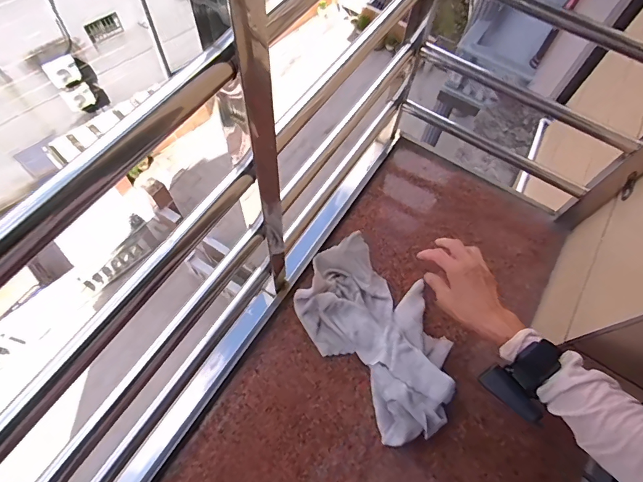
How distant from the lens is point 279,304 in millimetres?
605

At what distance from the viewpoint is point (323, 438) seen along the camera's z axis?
1.711 feet

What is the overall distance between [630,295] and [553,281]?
0.350ft

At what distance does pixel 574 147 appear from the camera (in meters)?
0.663

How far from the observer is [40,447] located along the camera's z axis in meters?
0.835

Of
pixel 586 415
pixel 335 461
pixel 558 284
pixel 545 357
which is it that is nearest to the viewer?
pixel 586 415

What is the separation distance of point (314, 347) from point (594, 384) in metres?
0.339

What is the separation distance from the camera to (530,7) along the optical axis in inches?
18.07

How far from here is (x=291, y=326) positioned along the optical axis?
588 mm

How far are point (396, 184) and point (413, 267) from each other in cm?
16.4

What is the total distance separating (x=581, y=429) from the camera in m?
0.381

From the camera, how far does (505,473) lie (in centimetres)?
51.0

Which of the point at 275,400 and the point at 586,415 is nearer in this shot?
the point at 586,415

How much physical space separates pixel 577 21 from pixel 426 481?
0.583 metres

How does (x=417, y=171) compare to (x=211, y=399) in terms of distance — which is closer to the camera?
(x=211, y=399)

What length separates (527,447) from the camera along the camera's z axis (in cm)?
52.5

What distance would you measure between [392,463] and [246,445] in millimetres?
194

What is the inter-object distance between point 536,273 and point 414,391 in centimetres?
28.4

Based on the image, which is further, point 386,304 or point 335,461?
point 386,304

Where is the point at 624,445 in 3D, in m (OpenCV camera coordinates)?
(0.272, 0.183, 0.346)

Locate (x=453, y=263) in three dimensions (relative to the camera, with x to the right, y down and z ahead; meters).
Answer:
(0.168, 0.028, 0.493)

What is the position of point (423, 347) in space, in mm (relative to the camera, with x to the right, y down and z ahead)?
(147, 154, 561)

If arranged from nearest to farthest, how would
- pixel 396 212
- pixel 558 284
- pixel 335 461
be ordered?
1. pixel 335 461
2. pixel 558 284
3. pixel 396 212
